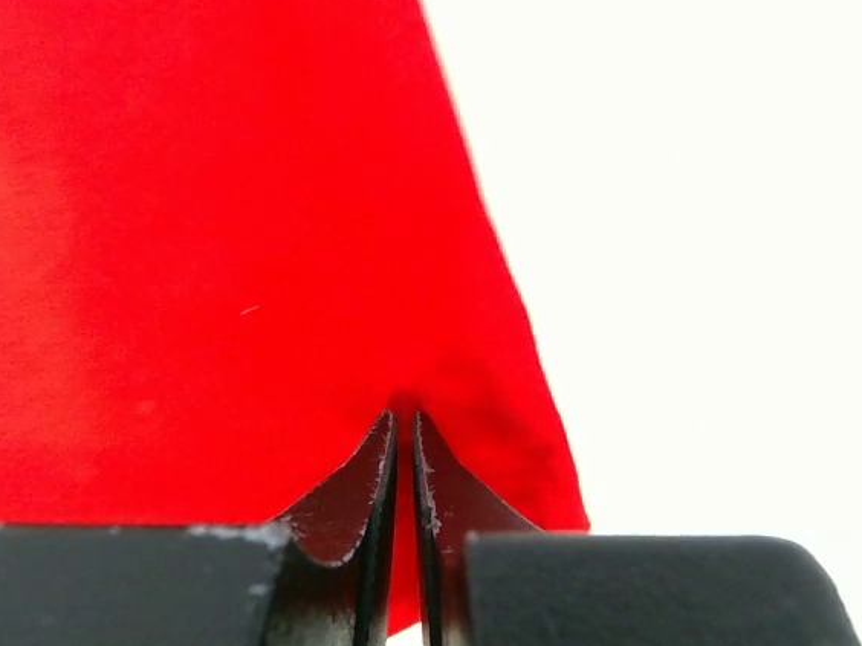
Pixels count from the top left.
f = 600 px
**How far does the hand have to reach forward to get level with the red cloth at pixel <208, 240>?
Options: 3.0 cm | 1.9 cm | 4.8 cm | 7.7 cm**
3.0 cm

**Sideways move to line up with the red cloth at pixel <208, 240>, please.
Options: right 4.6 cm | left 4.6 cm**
left 4.6 cm

